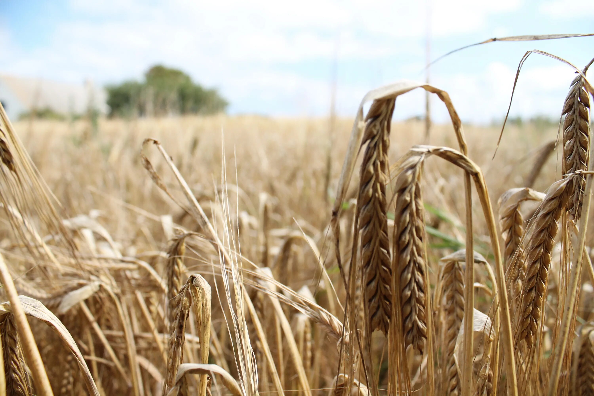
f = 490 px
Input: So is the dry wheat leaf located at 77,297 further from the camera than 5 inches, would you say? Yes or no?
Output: Yes
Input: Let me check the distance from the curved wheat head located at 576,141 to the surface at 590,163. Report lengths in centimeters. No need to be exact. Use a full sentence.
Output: The distance of the curved wheat head located at 576,141 from the surface at 590,163 is about 1 centimeter.
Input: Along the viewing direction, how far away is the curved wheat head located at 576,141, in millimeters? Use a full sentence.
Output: In this image, the depth of the curved wheat head located at 576,141 is roughly 191 millimeters.
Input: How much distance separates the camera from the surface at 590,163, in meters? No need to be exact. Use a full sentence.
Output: The estimated depth of the surface at 590,163 from the camera is 0.19 meters.
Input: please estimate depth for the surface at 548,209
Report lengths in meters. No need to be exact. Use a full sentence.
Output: Looking through the camera, the surface at 548,209 is about 0.18 meters away.
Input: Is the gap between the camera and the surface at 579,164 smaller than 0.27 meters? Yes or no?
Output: Yes
